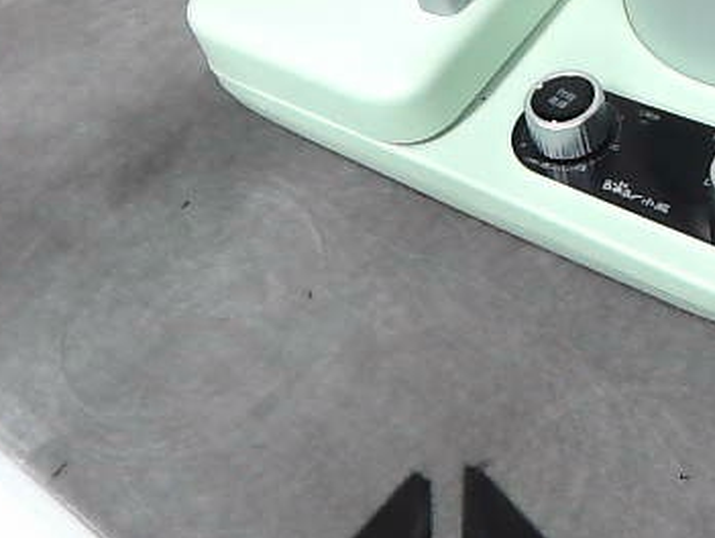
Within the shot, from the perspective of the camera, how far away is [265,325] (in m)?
0.455

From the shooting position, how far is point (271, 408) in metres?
0.426

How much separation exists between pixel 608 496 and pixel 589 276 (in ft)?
0.339

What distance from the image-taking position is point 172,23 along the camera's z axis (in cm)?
62.1

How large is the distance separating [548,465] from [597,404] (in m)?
0.033

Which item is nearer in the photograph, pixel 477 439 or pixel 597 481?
pixel 597 481

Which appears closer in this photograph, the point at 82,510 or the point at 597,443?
the point at 597,443

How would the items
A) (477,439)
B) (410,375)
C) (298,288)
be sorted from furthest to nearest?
(298,288) > (410,375) > (477,439)

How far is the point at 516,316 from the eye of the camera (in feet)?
1.340

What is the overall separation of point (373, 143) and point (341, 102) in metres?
0.024

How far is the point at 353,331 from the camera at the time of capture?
0.435 m

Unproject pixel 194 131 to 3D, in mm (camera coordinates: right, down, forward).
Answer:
(-95, -81, 554)

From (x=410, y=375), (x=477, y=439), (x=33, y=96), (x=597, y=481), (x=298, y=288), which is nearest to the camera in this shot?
(x=597, y=481)

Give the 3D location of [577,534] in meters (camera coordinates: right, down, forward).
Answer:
(0.084, 0.102, 0.345)

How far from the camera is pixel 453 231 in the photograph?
44.7cm

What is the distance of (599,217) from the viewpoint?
14.06 inches

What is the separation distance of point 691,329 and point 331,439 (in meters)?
0.163

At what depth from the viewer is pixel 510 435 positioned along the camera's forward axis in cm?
37.8

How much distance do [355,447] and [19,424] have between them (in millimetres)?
180

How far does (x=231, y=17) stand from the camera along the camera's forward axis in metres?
0.456

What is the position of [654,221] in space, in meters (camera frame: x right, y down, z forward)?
(0.115, -0.019, 0.346)

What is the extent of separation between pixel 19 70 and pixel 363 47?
330 mm

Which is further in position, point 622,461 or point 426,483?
point 622,461
